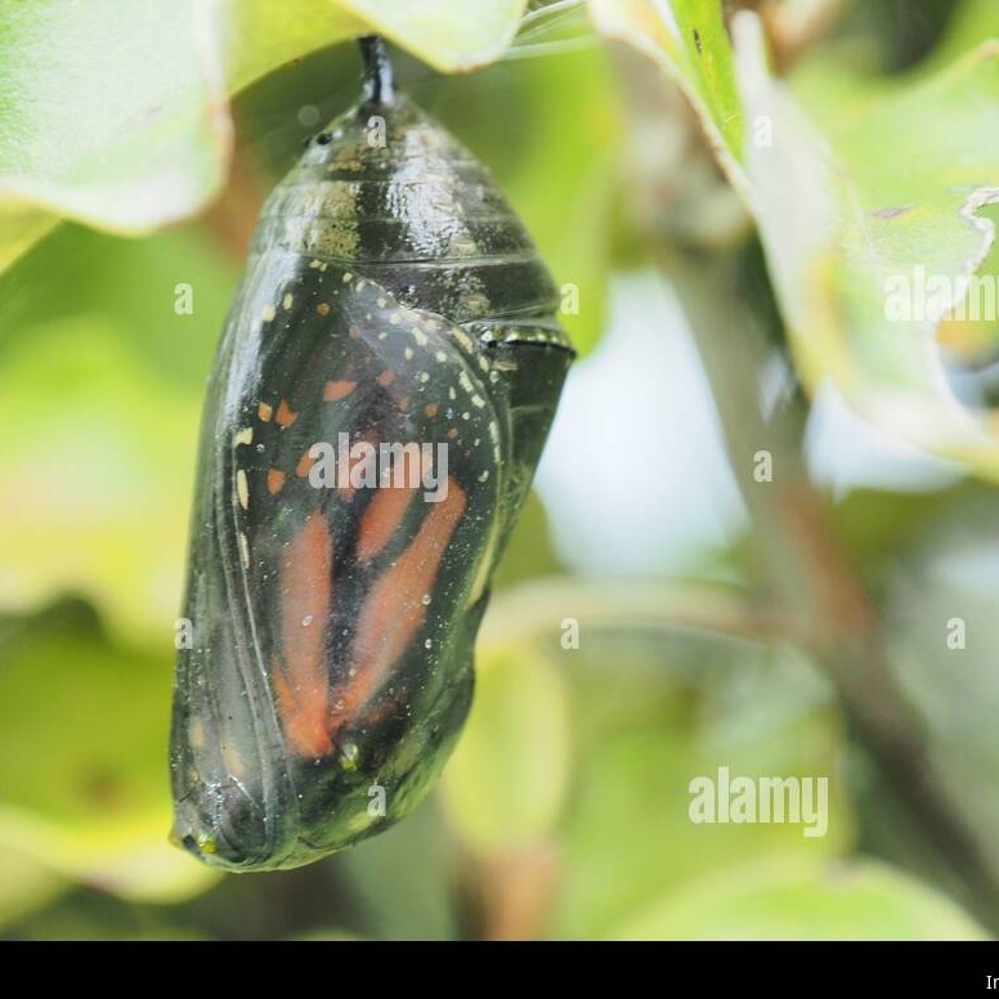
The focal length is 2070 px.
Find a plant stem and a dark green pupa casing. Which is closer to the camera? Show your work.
Plant stem: at (830, 591), depth ~ 9.1 cm
Dark green pupa casing: at (357, 559), depth ~ 6.6 cm
Depths: 6.6 < 9.1
Closer to the camera: dark green pupa casing
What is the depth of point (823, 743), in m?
0.100
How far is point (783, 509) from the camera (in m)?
0.091
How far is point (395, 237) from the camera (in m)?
0.067
